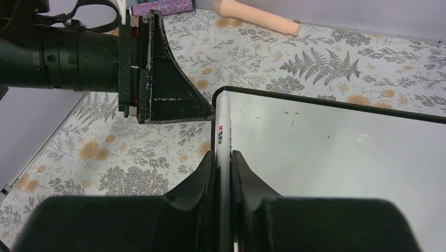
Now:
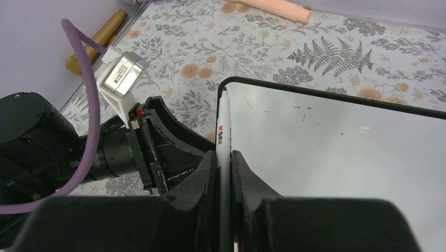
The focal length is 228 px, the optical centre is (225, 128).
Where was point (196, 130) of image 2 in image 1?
[194, 139]
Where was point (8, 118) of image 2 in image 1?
moved
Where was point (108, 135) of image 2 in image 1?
moved
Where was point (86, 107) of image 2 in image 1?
[87, 119]
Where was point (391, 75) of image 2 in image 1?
[377, 82]
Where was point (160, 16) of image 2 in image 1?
hidden
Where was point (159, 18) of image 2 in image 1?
hidden
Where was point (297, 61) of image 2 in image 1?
[289, 71]
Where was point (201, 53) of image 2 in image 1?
[197, 65]
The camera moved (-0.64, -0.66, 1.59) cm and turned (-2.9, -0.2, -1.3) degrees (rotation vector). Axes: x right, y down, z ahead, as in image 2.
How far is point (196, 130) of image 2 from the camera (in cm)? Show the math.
Same point in image 1: (194, 139)
Lens distortion: small
With the camera's turn undone = (194, 139) rotated by (2.9, 0.2, 1.3) degrees = (195, 127)
Shift in y = 127 - 130 = -3 px, too small to triangulate
Depth by eye: about 44.1 cm
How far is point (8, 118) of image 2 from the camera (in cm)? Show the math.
Same point in image 1: it moved, so can't triangulate
Depth by eye: about 19.0 cm
